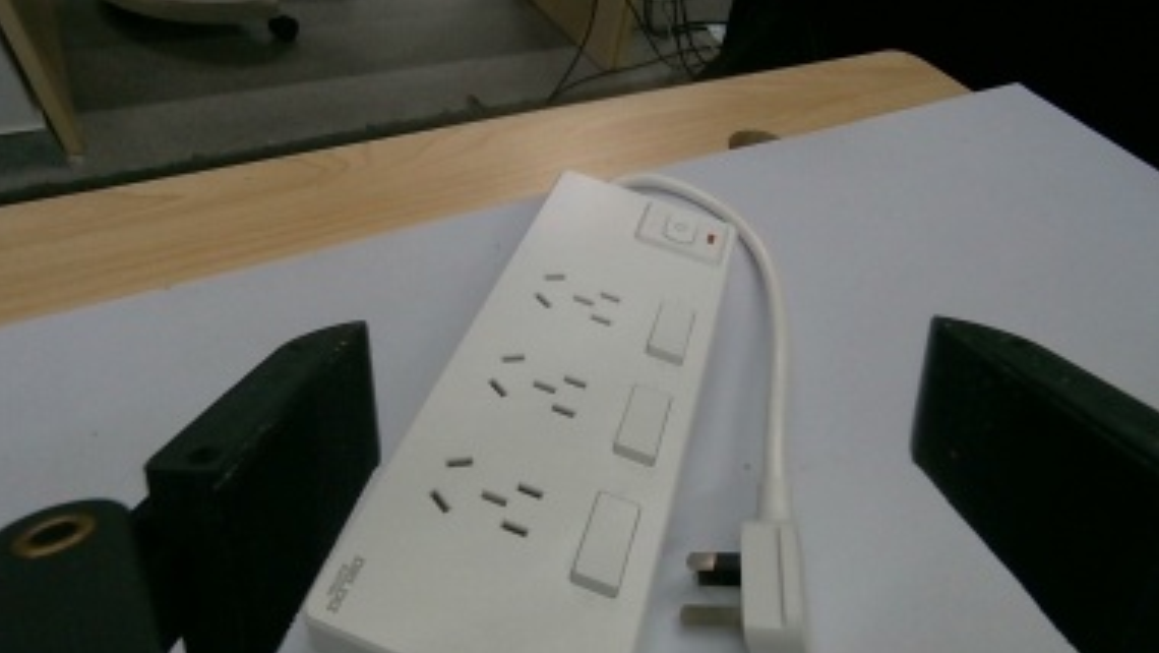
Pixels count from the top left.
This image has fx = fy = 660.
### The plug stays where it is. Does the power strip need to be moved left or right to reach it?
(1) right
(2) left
1

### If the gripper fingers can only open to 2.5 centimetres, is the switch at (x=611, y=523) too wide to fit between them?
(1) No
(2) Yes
1

